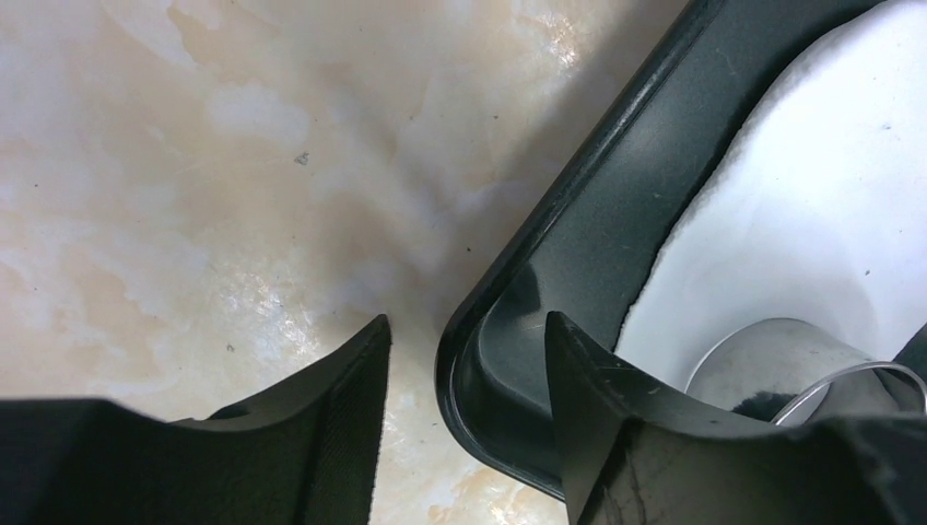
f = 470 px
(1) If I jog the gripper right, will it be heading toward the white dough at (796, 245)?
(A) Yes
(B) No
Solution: A
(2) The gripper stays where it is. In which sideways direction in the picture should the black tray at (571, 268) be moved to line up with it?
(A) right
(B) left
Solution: B
